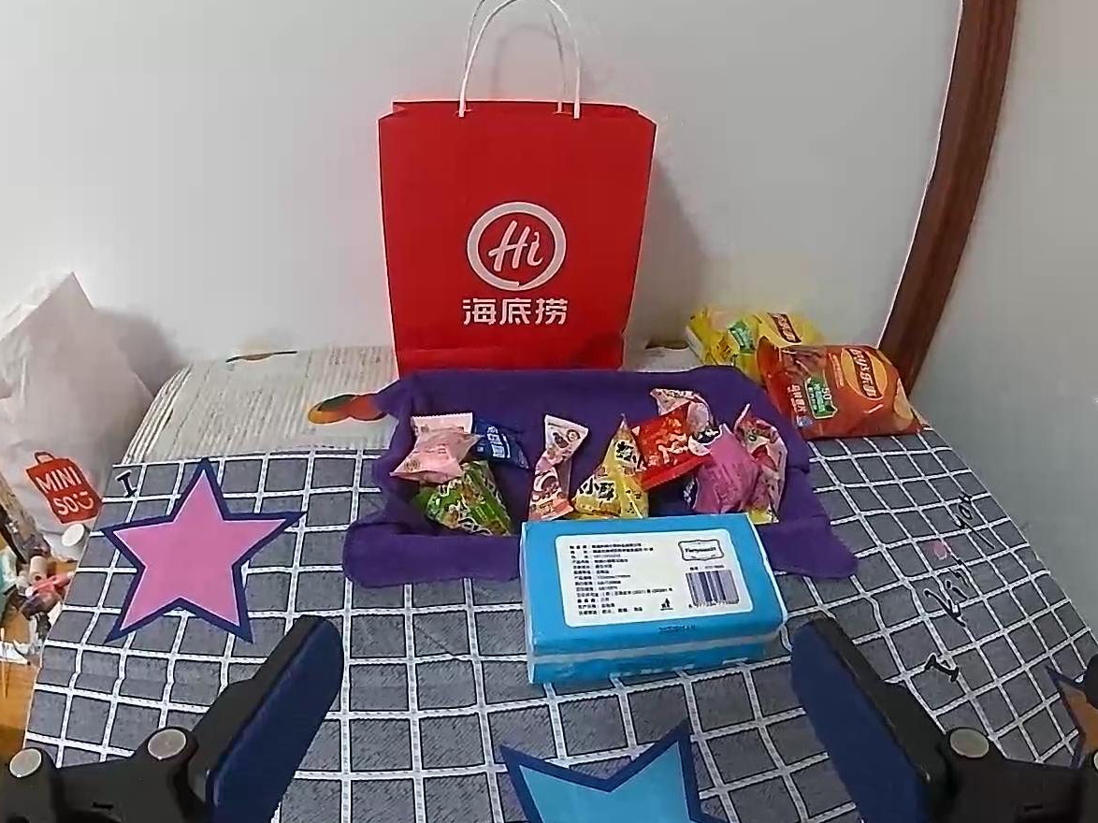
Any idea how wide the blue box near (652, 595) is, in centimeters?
9.6
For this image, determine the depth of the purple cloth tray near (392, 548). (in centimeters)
36.7
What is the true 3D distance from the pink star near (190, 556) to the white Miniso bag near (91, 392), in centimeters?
25.8
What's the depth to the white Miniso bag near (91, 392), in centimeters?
44.1
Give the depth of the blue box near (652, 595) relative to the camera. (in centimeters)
32.5
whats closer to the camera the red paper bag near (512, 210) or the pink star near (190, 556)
pink star
